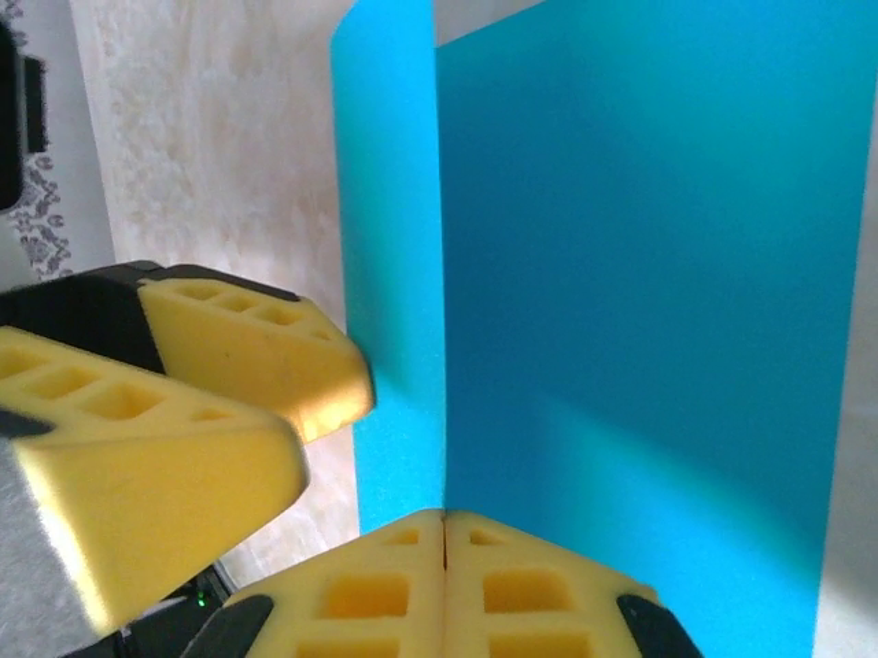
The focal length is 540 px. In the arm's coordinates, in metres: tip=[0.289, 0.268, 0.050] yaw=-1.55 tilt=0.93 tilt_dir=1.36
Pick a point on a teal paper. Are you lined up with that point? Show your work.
Teal paper: pixel (653, 161)
Going straight down, the gripper lands at: (584, 470)
Gap right in the image ≈ 0.009 m
Gap up in the image ≈ 0.063 m
Image right, in the arm's axes = (cos(yaw), sin(yaw)) = (cos(-1.55), sin(-1.55)) = (0.021, -1.000)
Image up, in the arm's axes = (-sin(yaw), cos(yaw)) = (1.000, 0.021)
Move = gap right × image right + gap up × image up = 0.009 × (0.021, -1.000) + 0.063 × (1.000, 0.021) = (0.063, -0.008) m
Goal = tip + move = (0.289, 0.268) + (0.063, -0.008) = (0.352, 0.260) m
Distance to move = √(0.063² + (-0.008)²) = 0.064 m
Lined up (within 0.02 m)? 0.064 ≥ 0.02, so no
